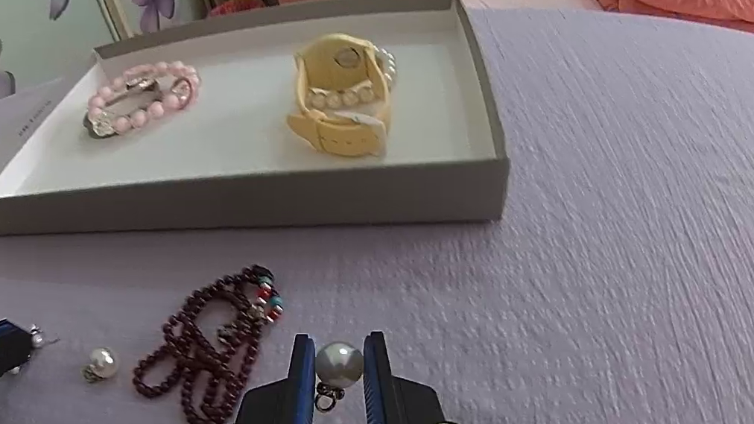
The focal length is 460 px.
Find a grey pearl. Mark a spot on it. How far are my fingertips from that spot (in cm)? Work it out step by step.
Where the fingertips would meet: pixel (342, 359), depth ≈ 12.9 cm
Grey pearl: pixel (338, 362), depth ≈ 11.5 cm
Forward = object depth - fingertip depth = 11.5 - 12.9 = -1.4 cm
Right of the fingertips ≈ -0.1 cm
Down from the fingertips ≈ -0.3 cm
Distance = √(forward² + right² + down²) = √((-1.4)² + (-0.1)² + (-0.3)²) = 1.4 cm
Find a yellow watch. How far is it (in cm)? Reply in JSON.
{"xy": [338, 63], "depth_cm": 26.1}
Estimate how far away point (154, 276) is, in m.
0.20
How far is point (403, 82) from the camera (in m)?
0.28
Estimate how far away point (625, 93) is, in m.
0.25
